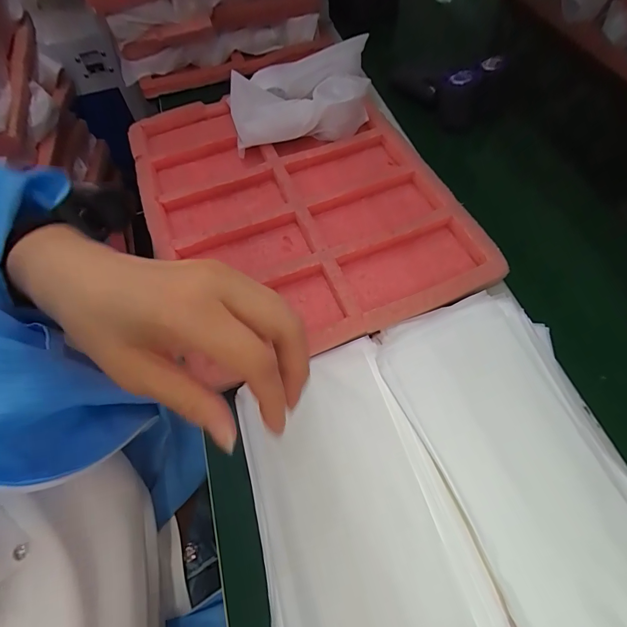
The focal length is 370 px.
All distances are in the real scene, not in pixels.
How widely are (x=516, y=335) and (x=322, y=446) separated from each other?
0.20m

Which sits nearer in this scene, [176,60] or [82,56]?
[176,60]

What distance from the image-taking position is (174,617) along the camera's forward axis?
0.32m

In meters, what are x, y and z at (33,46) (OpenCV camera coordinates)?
(-0.475, -0.453, 0.636)

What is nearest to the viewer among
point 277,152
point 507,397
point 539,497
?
point 539,497

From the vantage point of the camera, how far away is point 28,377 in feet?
0.67

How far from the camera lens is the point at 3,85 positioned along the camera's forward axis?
50.4 cm

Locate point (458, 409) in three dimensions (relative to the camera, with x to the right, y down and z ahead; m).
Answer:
(0.120, 0.079, 0.308)

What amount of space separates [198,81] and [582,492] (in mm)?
750

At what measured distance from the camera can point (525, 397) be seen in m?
0.31

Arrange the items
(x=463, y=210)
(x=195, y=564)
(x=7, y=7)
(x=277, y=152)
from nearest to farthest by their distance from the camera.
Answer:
1. (x=195, y=564)
2. (x=463, y=210)
3. (x=277, y=152)
4. (x=7, y=7)

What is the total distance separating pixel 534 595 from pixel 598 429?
0.15 m

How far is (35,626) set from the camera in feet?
0.62

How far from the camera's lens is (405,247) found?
1.369 ft

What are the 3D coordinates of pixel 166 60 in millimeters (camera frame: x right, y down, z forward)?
(-252, -434, 642)

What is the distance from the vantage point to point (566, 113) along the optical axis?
0.72 m

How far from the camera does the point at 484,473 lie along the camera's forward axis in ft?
0.94

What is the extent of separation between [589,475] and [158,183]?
55.7 cm

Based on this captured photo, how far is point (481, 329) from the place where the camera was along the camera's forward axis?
0.33 metres

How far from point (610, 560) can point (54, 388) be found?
1.209ft

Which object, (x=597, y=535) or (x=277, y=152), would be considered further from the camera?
(x=277, y=152)

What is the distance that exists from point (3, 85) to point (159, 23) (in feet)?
0.77

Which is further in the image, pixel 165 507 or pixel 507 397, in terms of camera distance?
pixel 165 507
